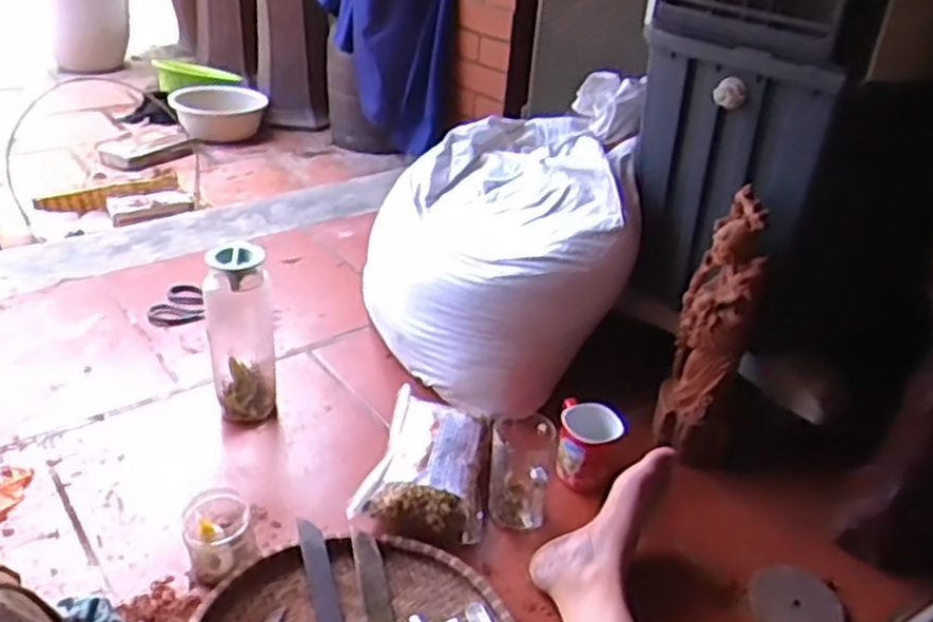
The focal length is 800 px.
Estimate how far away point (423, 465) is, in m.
0.975
